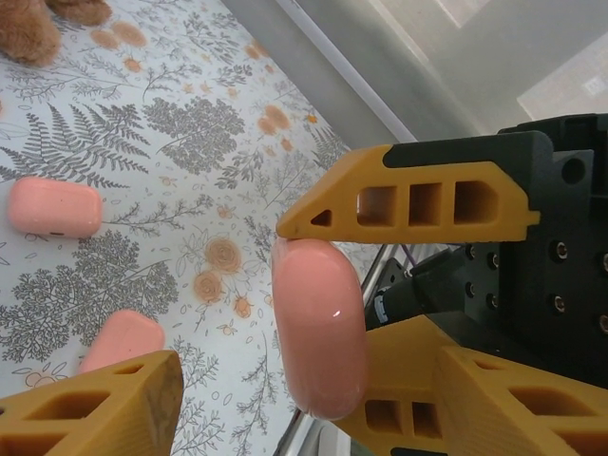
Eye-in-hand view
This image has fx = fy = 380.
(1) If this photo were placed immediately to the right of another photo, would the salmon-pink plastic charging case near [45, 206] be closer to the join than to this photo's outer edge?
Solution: yes
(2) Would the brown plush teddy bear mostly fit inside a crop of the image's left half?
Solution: yes
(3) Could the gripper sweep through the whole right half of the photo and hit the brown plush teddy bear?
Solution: no
